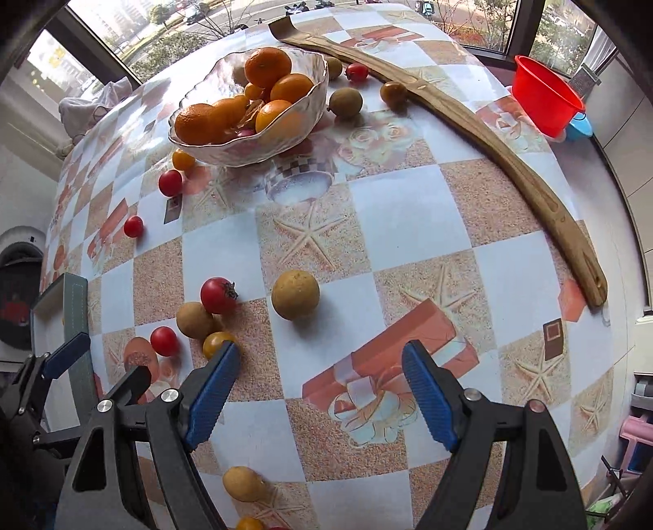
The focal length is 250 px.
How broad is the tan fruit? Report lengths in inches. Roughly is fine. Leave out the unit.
1
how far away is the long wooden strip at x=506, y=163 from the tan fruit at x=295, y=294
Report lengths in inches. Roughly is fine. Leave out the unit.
7
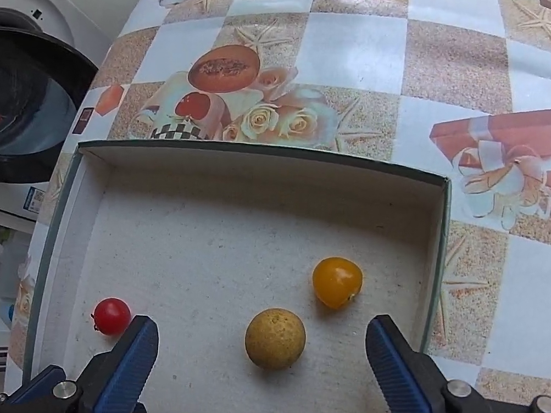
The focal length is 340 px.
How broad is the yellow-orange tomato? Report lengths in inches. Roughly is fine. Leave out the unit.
1
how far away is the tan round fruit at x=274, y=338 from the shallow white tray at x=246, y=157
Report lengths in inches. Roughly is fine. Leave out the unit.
3
